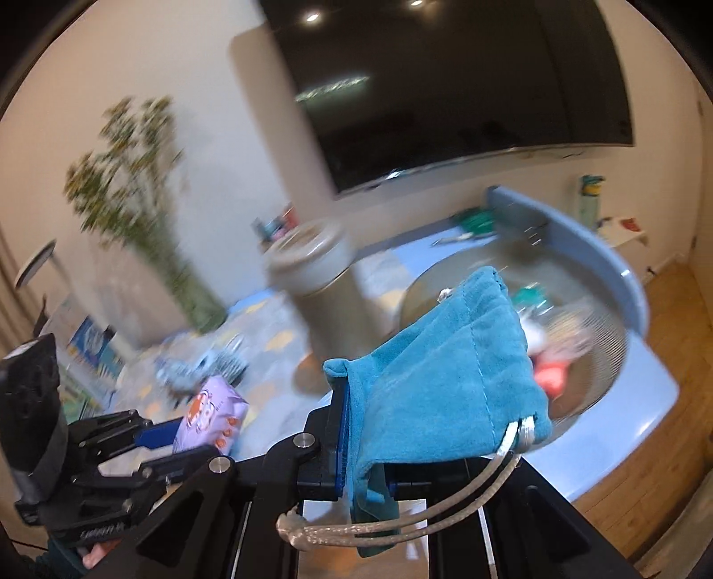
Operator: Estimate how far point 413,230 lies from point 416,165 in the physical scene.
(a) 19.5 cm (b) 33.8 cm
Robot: (a)
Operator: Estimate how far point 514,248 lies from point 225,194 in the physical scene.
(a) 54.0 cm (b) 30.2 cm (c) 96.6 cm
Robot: (a)
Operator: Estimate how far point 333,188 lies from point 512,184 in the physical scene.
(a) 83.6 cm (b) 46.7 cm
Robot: (b)
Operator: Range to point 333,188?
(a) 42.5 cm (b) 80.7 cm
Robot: (a)
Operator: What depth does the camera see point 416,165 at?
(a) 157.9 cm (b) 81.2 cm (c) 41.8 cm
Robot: (c)
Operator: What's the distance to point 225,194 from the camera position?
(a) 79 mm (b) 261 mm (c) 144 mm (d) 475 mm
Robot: (d)
